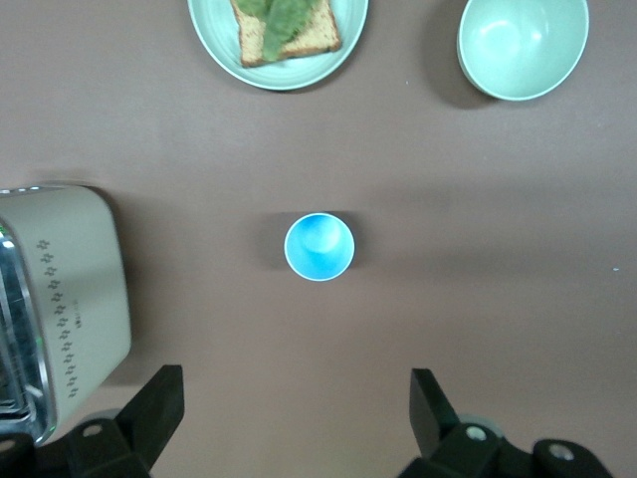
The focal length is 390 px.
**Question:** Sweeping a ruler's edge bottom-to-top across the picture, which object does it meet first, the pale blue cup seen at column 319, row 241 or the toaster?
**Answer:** the toaster

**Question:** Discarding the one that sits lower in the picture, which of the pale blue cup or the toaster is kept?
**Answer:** the pale blue cup

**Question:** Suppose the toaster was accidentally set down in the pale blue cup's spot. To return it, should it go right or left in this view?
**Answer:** left

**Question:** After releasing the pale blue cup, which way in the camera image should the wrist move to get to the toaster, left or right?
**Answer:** left

